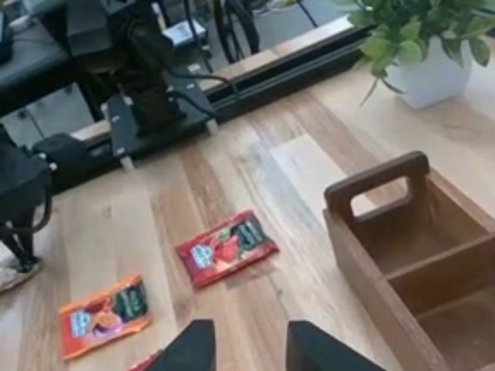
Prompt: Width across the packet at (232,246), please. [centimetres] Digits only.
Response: 6.9

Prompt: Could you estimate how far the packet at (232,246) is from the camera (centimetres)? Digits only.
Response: 45.5

